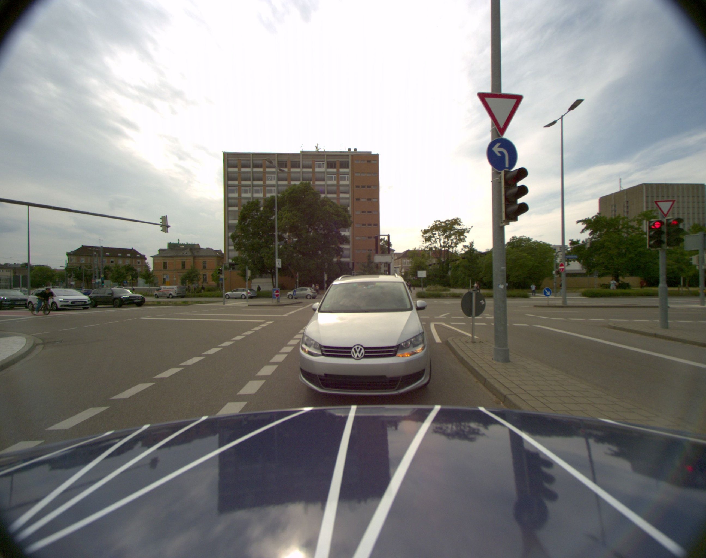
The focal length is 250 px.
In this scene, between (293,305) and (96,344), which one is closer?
(96,344)

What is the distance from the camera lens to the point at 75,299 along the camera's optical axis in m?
18.2

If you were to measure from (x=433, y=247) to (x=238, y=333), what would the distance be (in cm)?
5615

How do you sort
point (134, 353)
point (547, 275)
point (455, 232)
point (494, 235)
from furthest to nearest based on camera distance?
point (455, 232) > point (547, 275) > point (134, 353) > point (494, 235)

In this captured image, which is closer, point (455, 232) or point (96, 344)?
point (96, 344)

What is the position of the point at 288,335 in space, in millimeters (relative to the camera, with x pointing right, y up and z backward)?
(-2114, -1728, -7996)

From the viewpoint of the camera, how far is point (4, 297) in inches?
785

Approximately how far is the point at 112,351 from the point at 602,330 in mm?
14786

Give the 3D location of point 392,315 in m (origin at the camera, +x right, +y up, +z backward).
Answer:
(0.75, -0.66, -4.92)

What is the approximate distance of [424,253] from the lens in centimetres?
6026

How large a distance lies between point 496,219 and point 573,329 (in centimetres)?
711

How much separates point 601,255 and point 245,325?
158ft

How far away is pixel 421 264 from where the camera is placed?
220 ft

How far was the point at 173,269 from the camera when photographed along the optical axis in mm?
79003

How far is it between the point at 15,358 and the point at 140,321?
619cm

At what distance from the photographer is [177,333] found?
8.85 meters

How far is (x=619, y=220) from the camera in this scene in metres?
38.7

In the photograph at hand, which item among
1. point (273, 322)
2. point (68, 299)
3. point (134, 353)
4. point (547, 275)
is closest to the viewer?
point (134, 353)

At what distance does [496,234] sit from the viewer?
413cm

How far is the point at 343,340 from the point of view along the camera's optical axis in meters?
3.21

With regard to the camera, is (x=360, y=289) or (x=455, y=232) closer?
(x=360, y=289)

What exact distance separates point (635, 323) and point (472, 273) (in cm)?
2031

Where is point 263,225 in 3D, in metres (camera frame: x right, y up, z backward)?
(-14.60, 8.95, -39.69)
